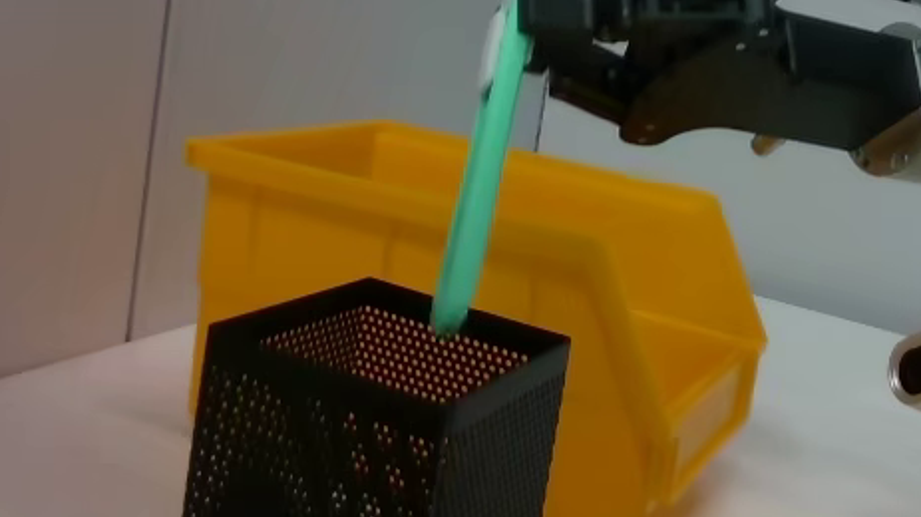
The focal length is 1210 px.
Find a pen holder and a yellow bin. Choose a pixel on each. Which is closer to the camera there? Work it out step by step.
Pen holder: pixel (359, 436), depth: about 29.2 cm
Yellow bin: pixel (655, 265), depth: about 55.7 cm
Compare the depths: 29.2 < 55.7
Closer: pen holder
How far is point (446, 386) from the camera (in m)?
0.363
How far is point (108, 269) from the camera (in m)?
0.578
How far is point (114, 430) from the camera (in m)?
0.499
